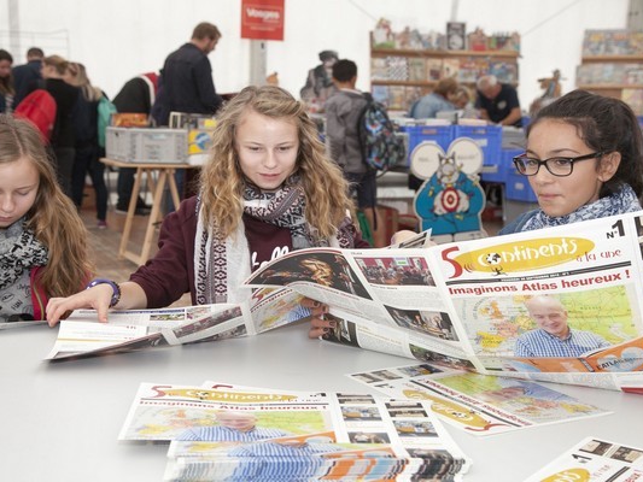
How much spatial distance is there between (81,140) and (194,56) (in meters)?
1.91

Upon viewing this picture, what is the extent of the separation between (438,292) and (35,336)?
0.69 metres

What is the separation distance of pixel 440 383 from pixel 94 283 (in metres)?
0.64

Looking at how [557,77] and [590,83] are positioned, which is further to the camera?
[590,83]

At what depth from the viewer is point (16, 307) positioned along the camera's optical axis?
5.55ft

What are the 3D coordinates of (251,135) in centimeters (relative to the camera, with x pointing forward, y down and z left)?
(164, -22, 15)

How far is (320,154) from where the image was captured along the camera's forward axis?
1744mm

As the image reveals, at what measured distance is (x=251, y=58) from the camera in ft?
28.9

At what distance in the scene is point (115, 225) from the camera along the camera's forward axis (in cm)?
670

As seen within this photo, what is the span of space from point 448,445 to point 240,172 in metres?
0.98

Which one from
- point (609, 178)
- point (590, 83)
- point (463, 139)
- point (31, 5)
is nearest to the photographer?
point (609, 178)

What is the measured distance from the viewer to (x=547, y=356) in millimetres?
1048

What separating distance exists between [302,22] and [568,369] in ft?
28.5

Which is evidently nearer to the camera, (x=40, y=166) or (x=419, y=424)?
(x=419, y=424)

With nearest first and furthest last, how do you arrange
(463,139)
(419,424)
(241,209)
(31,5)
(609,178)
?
(419,424), (609,178), (241,209), (463,139), (31,5)

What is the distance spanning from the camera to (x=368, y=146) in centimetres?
505

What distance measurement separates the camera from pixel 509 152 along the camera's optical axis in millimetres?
5954

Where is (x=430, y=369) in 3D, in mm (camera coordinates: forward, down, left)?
(1152, 190, -161)

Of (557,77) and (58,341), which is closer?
(58,341)

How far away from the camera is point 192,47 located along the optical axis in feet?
18.4

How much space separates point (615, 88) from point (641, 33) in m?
0.83

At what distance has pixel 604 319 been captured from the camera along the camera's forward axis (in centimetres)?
98

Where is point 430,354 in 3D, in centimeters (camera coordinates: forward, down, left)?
(117, 17, -16)
